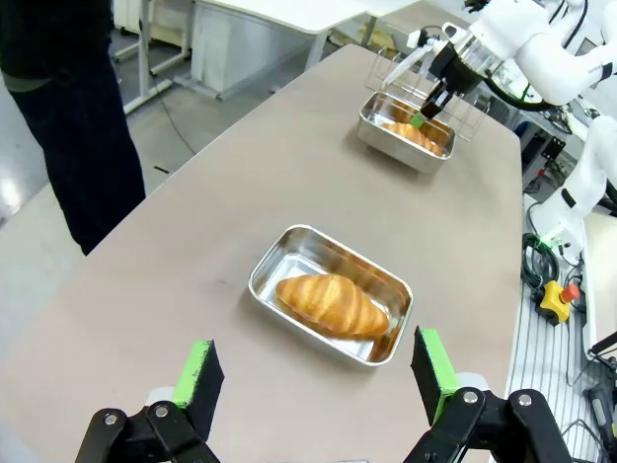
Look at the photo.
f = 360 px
The straight-line distance between the surface at <470, 66> and the surface at <518, 340> is 569 mm.
Of the pair the surface at <269, 43> and the surface at <503, 347>, the one farther out is the surface at <269, 43>.
Looking at the surface at <349, 206> and the surface at <349, 70>, the one further back is the surface at <349, 70>.
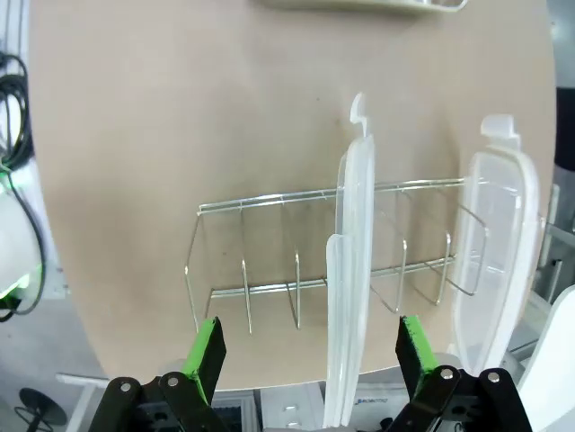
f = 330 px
The straight-line distance between the surface at <463, 97> and the surface at <82, 337> is 1639 mm.
Of the pair the surface at <82, 337> and the surface at <463, 97>, the one farther out is the surface at <82, 337>.
Looking at the surface at <289, 40> and the surface at <444, 263>, the one further back is the surface at <444, 263>.
